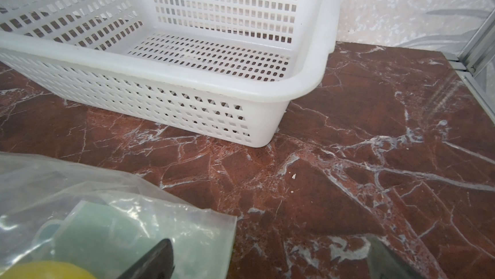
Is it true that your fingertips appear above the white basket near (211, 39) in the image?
no

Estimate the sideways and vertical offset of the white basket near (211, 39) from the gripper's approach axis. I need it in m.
left by 0.105, up by 0.078

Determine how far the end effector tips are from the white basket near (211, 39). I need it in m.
0.339

